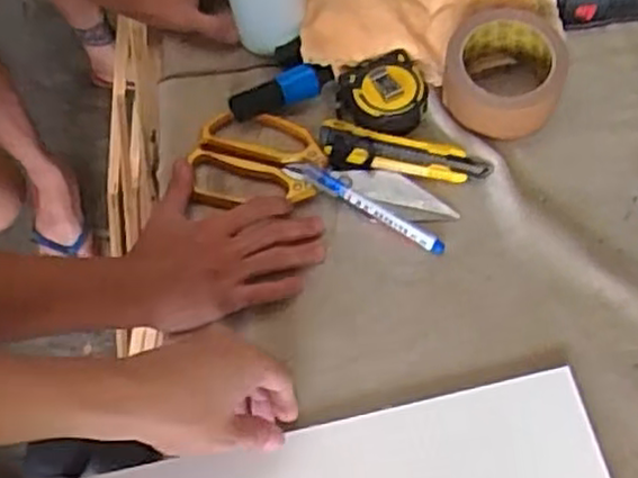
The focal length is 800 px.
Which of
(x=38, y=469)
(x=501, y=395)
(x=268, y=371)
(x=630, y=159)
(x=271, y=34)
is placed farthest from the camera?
(x=38, y=469)

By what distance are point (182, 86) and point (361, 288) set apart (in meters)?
0.26

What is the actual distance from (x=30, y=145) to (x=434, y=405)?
1057 mm

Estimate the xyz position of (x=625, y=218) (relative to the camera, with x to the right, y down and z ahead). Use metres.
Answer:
(0.248, -0.016, 0.634)

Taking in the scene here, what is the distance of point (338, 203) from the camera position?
658 mm

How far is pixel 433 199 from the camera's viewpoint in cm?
66.0

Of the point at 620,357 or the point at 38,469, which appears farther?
the point at 38,469

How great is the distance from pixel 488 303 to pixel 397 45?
0.823 ft

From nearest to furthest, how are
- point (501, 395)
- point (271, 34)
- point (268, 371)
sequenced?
point (268, 371) → point (501, 395) → point (271, 34)

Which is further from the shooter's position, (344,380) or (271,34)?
(271,34)

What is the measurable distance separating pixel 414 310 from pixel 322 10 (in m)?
0.30

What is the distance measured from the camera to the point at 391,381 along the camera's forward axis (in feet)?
1.89

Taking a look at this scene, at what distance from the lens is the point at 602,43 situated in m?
0.72

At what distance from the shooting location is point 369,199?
0.65 meters

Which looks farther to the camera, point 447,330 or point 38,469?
point 38,469

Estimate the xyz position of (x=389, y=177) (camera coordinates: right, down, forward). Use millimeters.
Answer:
(60, -52, 667)

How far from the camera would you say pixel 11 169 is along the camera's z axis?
0.95 m

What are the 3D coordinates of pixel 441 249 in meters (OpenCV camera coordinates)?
(0.098, 0.008, 0.634)

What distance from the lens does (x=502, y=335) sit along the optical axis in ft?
1.93

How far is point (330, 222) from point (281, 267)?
62 mm

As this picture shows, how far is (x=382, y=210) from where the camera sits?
0.65 metres

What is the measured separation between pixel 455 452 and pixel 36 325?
291 mm

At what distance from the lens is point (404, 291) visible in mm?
621
